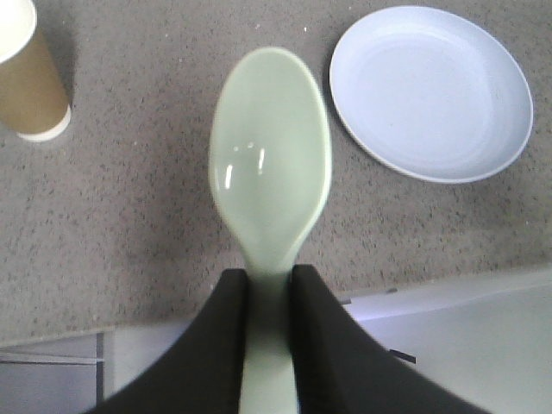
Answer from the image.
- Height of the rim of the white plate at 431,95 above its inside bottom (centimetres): 1.7
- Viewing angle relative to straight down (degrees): 22
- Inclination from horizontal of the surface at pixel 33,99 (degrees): 82
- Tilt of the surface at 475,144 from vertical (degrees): 90
